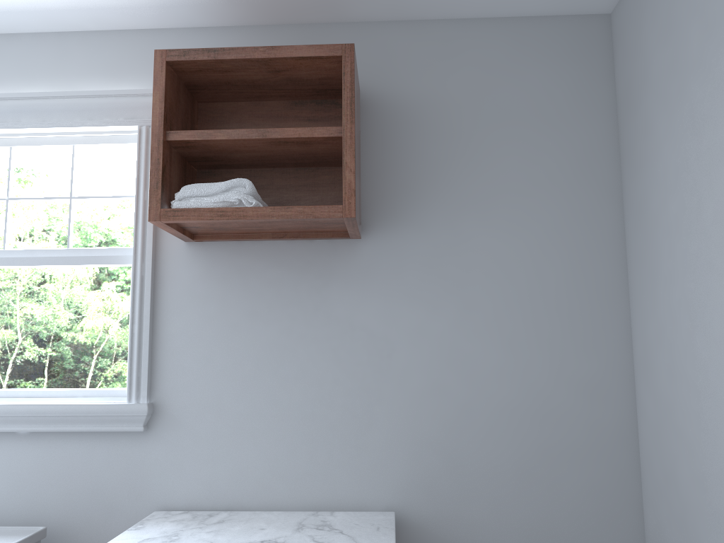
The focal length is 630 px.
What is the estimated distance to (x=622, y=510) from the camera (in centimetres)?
211

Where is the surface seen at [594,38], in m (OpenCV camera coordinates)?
(0.86, -0.87, 2.33)

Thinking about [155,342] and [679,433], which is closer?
[679,433]

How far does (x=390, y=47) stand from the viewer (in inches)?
93.1

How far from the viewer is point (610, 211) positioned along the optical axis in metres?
2.24

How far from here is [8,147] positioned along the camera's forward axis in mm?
2462

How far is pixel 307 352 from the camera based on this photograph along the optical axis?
223cm

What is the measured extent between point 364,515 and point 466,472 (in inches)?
14.8

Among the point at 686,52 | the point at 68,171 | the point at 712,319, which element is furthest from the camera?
the point at 68,171

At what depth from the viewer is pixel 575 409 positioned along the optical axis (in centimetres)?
216

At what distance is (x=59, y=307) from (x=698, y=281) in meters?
14.1

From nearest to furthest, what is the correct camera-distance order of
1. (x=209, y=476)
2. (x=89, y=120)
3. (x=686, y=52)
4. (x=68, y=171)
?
1. (x=686, y=52)
2. (x=209, y=476)
3. (x=89, y=120)
4. (x=68, y=171)

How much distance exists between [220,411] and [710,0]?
76.1 inches

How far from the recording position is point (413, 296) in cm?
224

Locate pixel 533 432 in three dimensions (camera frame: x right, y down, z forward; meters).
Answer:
(0.59, 0.55, 2.15)

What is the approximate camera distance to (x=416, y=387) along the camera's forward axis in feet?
7.19

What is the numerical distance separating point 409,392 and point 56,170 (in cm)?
1457

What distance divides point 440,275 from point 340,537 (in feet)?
3.06

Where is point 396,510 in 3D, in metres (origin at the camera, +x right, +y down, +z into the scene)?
(0.12, 0.82, 2.14)

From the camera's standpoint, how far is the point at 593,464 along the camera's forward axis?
6.99 ft

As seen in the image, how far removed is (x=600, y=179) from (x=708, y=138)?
62 cm

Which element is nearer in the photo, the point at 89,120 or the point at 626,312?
the point at 626,312

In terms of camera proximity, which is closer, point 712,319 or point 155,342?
point 712,319
